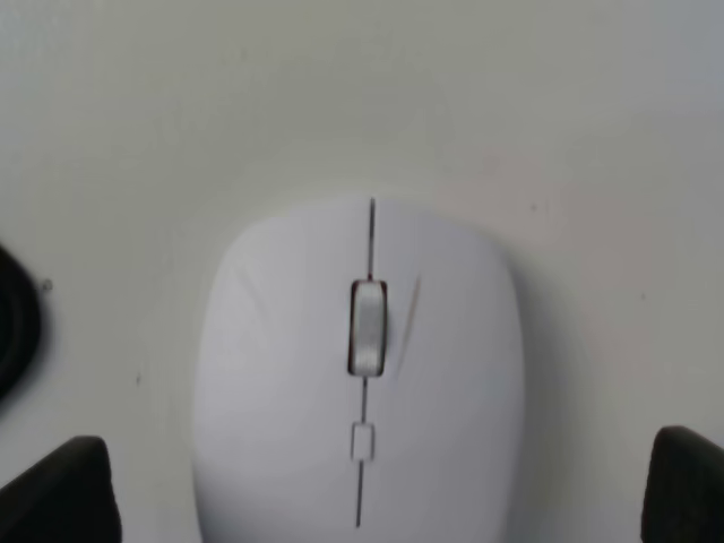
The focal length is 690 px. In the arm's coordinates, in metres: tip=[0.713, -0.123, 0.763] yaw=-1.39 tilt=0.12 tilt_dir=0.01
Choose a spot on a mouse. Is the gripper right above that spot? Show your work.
Mouse: at (360, 375)
Where the gripper would land: (378, 443)
Gap right in the image ≈ -0.004 m
Gap up in the image ≈ 0.014 m
Image right, in the arm's axes = (cos(yaw), sin(yaw)) = (cos(-1.39), sin(-1.39)) = (0.180, -0.984)
Image up, in the arm's axes = (-sin(yaw), cos(yaw)) = (0.984, 0.180)
Move = gap right × image right + gap up × image up = -0.004 × (0.180, -0.984) + 0.014 × (0.984, 0.180) = (0.013, 0.006) m
Goal = tip + move = (0.713, -0.123) + (0.013, 0.006) = (0.726, -0.117) m
Length of the move = √(0.013² + 0.006²) = 0.014 m
Lined up (within 0.02 m)? 0.014 < 0.02, so yes
